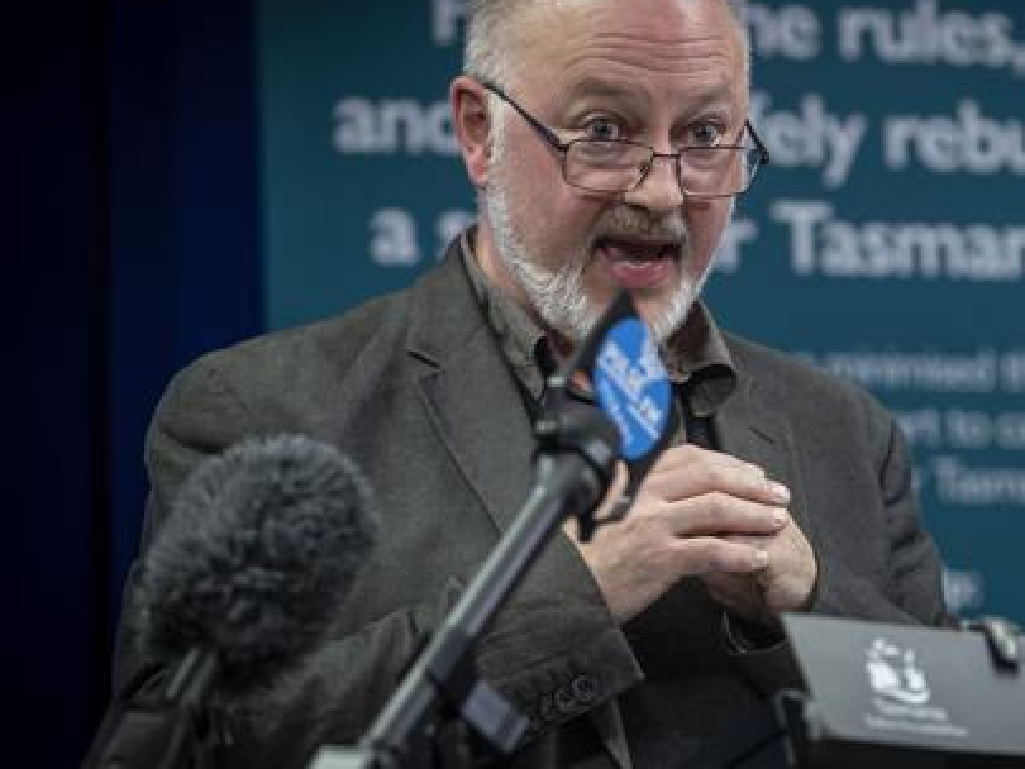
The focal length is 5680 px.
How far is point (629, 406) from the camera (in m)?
3.389
